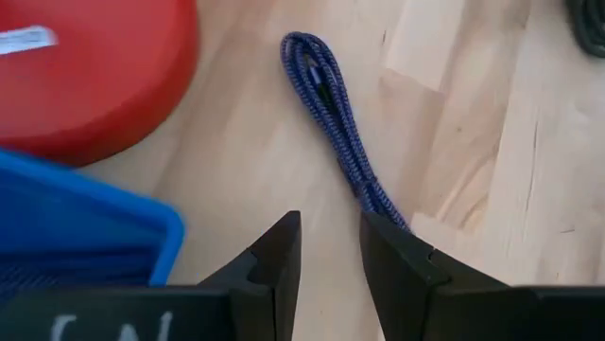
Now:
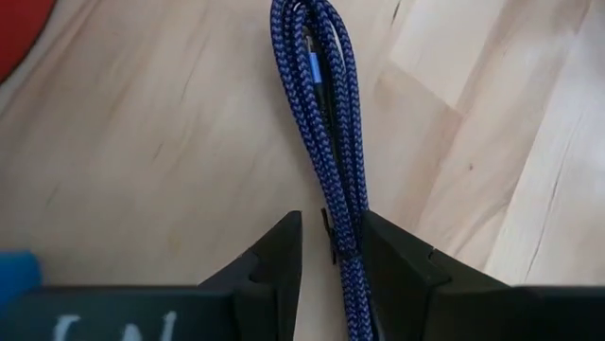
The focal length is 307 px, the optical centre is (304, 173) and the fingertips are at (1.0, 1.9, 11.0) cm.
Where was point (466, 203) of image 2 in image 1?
[461, 155]
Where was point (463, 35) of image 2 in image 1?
[435, 43]
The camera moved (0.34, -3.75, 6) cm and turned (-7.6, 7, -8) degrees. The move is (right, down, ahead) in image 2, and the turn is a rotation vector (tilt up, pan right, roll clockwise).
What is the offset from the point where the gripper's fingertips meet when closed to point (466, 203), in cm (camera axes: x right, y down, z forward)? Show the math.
Same point in image 1: (461, 155)
Lens distortion: small
With the camera's turn undone = (461, 155) rotated by (7.6, -7, 8) degrees = (422, 134)
Shift in y = 134 - 203 = -69 px
Pixels from centre = 134 - 173 = -39 px
Depth = (focal length * move down - pixels from centre * move ahead) / shift = (307 * (-3.75) - (-39) * 6) / (-69) = (-1151.25 - (-234)) / (-69) = -917.25 / (-69) = 13.3 cm
Right of the camera = (x - centre x) * depth / focal length = (466 - 304) * 13.3 / 307 = 7.0 cm
Down from the camera = (y - centre y) * depth / focal length = (203 - 173) * 13.3 / 307 = 1.3 cm
From the fingertips = (right, down, depth) - fingertips = (7.0, 1.3, 13.3) - (1.0, 1.9, 11.0) = (6.0, -0.6, 2.3) cm
Between the fingers? no
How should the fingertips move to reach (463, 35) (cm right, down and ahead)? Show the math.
Same point in image 1: (435, 43)
Lens distortion: small
With the camera's turn undone = (435, 43) rotated by (7.6, -7, 8) degrees = (419, 18)
Shift in x = 419 - 463 = -44 px
Pixels from centre = 419 - 304 = 115 px
Depth = (focal length * move right - pixels from centre * move ahead) / shift = (307 * 0.34 - 115 * 6) / (-44) = (104.38 - 690) / (-44) = -585.62 / (-44) = 13.3 cm
Right of the camera = (x - centre x) * depth / focal length = (463 - 304) * 13.3 / 307 = 6.9 cm
Down from the camera = (y - centre y) * depth / focal length = (35 - 173) * 13.3 / 307 = -6.0 cm
From the fingertips = (right, down, depth) - fingertips = (6.9, -6.0, 13.3) - (1.0, 1.9, 11.0) = (5.9, -7.9, 2.3) cm
Between the fingers? no
